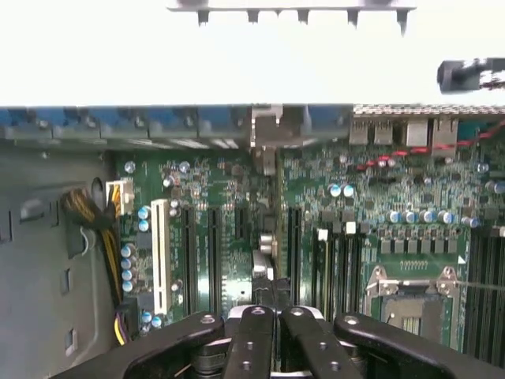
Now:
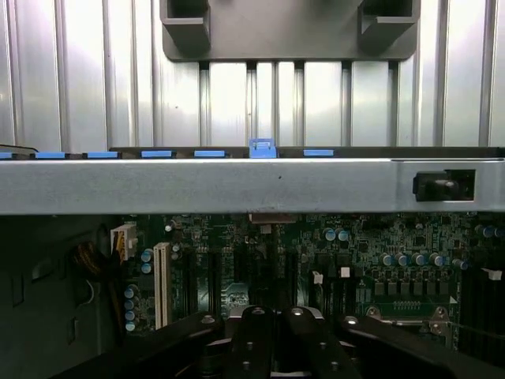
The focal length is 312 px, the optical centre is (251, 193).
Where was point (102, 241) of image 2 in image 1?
[97, 195]
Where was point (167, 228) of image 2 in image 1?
[165, 183]
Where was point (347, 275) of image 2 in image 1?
[353, 230]
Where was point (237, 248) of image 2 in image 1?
[238, 205]
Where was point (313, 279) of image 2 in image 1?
[317, 235]
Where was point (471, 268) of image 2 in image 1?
[481, 227]
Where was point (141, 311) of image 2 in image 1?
[139, 271]
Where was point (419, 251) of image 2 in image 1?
[427, 209]
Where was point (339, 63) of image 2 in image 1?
[345, 13]
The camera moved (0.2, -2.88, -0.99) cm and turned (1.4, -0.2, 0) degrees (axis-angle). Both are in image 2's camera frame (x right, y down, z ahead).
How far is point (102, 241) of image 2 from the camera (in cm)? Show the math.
In image 1: (97, 195)
Lens distortion: small
Without the rotation = (97, 195) rotated by (-1.4, 0.2, 0) degrees = (98, 203)
Shift in y = 203 - 241 = -38 px
Pixels from centre = 203 - 193 = 10 px
Depth = (focal length * move down - pixels from centre * move ahead) / shift = (312 * (-2.88) - 10 * (-0.99)) / (-38) = (-898.56 - (-9.9)) / (-38) = -888.66 / (-38) = 23.4 cm
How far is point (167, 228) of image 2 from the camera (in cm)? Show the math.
In image 1: (165, 183)
Lens distortion: small
Without the rotation = (165, 183) rotated by (-1.4, 0.2, 0) degrees = (166, 191)
Shift in y = 191 - 228 = -37 px
Pixels from centre = 191 - 193 = -2 px
Depth = (focal length * move down - pixels from centre * move ahead) / shift = (312 * (-2.88) - (-2) * (-0.99)) / (-37) = (-898.56 - 1.98) / (-37) = -900.54 / (-37) = 24.3 cm
